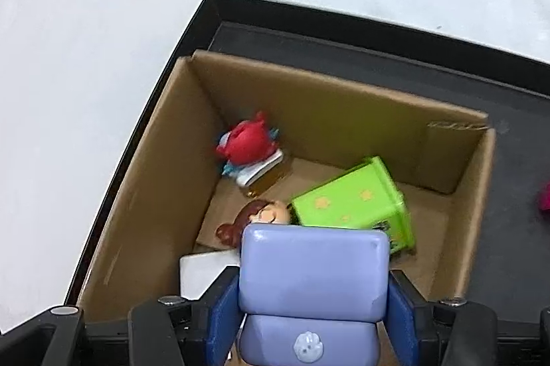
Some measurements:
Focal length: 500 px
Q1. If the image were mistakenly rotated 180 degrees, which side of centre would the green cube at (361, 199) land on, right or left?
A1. Left

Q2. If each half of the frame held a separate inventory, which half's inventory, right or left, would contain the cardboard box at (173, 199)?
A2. Left

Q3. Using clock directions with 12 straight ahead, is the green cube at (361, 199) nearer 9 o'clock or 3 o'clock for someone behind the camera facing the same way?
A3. 3 o'clock

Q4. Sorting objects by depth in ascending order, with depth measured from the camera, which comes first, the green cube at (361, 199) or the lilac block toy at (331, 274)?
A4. The lilac block toy

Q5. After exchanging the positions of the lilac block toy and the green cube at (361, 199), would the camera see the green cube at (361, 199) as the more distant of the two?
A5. No

